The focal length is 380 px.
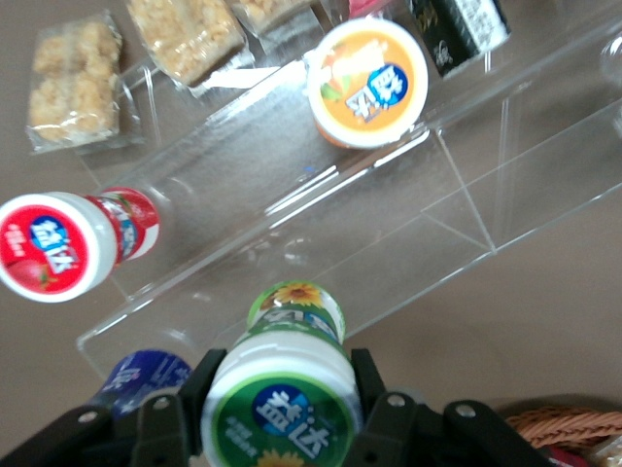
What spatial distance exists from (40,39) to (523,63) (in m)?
0.409

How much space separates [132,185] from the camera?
1.133 feet

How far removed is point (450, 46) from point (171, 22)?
21.4cm

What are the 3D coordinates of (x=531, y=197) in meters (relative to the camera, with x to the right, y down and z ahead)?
(0.198, -0.034, 0.341)

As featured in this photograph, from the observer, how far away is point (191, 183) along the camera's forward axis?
34.3cm

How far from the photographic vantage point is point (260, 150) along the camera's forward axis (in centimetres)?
33.6

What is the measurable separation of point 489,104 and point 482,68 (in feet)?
0.102

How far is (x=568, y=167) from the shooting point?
334mm

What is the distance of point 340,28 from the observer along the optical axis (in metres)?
0.163

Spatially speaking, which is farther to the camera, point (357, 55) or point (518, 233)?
point (518, 233)

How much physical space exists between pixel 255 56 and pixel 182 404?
0.969 ft

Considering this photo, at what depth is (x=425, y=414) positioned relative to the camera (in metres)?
0.105

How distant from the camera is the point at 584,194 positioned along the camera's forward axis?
0.340 m

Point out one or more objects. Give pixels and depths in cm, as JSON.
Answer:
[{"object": "green gum", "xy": [289, 384], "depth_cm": 11.6}]

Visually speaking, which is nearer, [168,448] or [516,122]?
[168,448]

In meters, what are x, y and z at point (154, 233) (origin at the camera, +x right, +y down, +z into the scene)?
(-0.110, 0.000, 0.254)

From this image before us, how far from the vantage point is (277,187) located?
34.2 cm

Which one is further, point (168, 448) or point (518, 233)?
point (518, 233)
